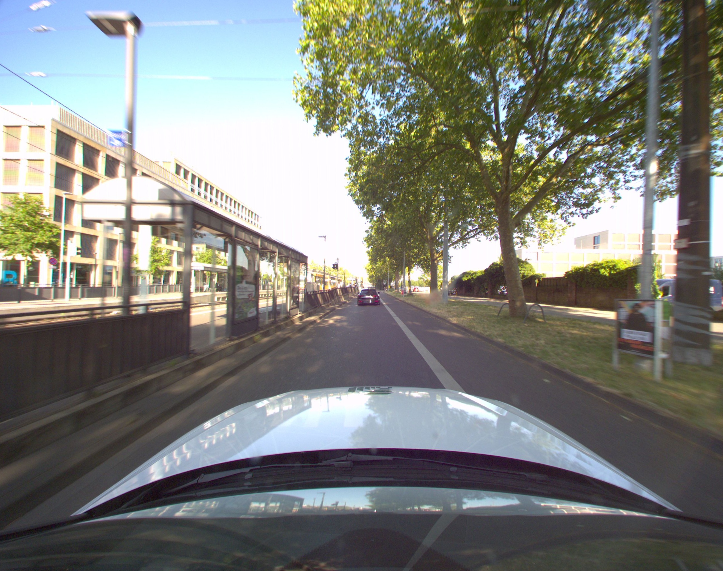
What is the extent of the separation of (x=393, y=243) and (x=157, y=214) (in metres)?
31.3

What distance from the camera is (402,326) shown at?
9890 millimetres

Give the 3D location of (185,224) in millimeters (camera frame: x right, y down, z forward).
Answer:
(-3028, -971, 4515)

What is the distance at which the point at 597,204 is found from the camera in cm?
1646

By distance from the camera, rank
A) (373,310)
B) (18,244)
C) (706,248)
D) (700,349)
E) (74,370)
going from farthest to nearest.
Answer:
(18,244), (373,310), (700,349), (706,248), (74,370)

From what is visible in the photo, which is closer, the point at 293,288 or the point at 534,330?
the point at 534,330

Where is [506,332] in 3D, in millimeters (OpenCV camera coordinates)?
(4073, 1389, 7844)

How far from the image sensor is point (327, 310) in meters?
15.8

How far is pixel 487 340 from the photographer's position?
7.29m

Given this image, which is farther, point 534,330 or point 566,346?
point 534,330

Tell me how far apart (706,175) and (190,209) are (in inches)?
380

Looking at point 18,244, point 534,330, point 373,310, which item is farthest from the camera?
point 18,244

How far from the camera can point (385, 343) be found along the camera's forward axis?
7078mm

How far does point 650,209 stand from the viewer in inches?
174

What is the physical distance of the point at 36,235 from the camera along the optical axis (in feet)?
75.0

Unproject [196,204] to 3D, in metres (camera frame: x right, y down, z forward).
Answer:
(-2.91, -1.34, 4.63)

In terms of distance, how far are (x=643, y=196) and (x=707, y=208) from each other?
228cm

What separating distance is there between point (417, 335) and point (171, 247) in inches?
2172

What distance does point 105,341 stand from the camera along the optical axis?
121 inches

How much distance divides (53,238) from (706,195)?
38.8 meters

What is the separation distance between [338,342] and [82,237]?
1749 inches

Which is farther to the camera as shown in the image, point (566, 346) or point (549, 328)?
point (549, 328)

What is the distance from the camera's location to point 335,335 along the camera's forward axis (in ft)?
27.1
